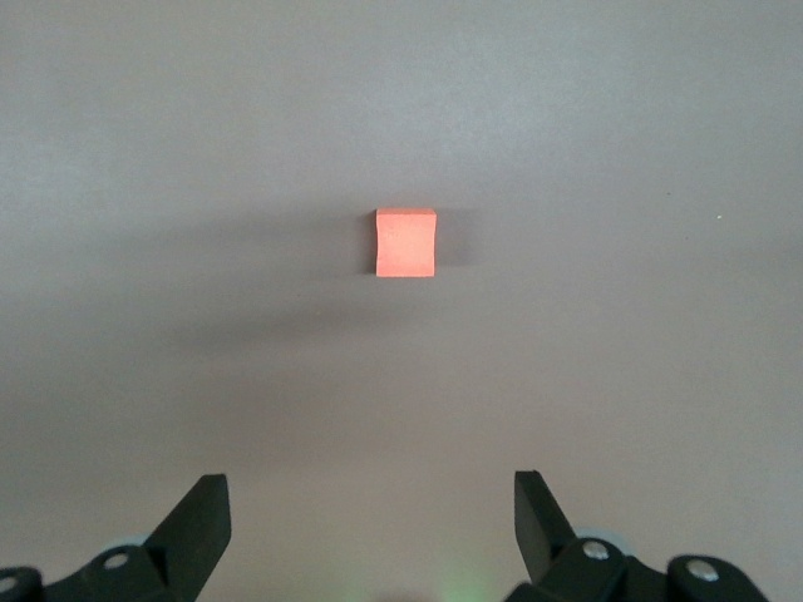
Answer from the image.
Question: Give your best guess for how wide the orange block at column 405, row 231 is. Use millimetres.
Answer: Around 57 mm, I'd say.

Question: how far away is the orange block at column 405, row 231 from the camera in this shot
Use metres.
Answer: The camera is 0.491 m from the orange block at column 405, row 231.

